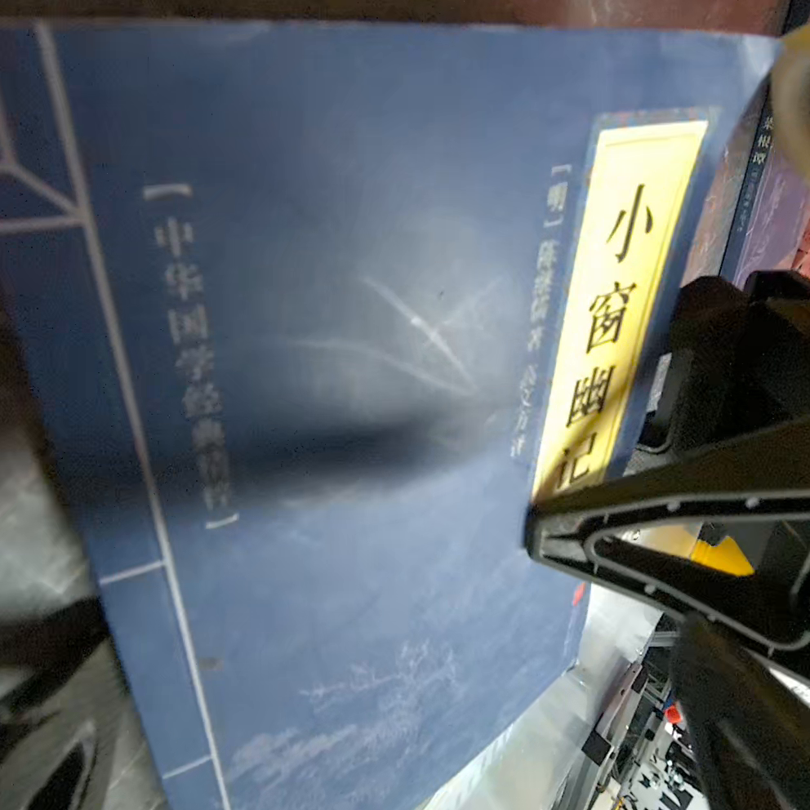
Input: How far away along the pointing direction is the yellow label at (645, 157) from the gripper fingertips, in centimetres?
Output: 4.5 centimetres
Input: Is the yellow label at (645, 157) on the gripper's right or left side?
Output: Right
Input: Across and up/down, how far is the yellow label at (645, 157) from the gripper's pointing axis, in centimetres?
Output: 4.7 centimetres right, 6.9 centimetres up
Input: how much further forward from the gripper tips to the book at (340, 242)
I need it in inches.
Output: 0.6 inches
